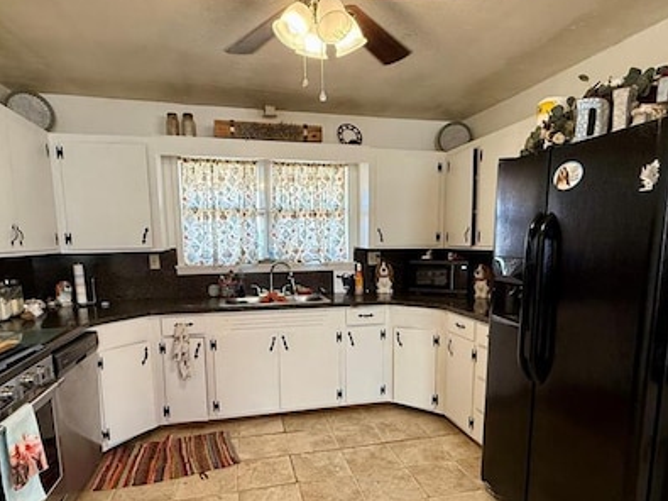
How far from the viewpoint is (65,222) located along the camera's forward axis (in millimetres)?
3106

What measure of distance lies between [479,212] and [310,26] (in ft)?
6.44

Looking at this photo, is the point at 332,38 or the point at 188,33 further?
the point at 188,33

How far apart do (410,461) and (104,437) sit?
192cm

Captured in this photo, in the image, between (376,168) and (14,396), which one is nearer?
(14,396)

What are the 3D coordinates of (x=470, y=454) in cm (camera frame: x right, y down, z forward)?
(89, 133, 263)

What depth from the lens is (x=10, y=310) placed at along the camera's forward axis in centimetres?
262

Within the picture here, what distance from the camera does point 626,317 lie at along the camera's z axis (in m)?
1.42

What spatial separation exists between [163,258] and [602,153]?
3059 millimetres

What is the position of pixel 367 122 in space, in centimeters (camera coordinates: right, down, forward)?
(31, -110, 396)

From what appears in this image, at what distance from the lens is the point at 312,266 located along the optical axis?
3.70 meters

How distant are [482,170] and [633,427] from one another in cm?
218

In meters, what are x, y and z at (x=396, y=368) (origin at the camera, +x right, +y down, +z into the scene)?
(0.50, 0.94, 3.31)

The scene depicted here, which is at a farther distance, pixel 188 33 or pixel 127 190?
pixel 127 190

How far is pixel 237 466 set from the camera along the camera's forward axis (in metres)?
2.54

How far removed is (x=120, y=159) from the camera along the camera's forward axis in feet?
10.4

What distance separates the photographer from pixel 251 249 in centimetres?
360

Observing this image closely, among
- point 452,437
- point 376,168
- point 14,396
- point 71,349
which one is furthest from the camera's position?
point 376,168

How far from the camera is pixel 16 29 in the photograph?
2453 mm

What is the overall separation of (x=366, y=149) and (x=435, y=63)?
0.91 m

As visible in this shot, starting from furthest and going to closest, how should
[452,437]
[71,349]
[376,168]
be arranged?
[376,168]
[452,437]
[71,349]

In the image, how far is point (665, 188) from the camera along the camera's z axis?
1.33 meters

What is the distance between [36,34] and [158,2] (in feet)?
2.69
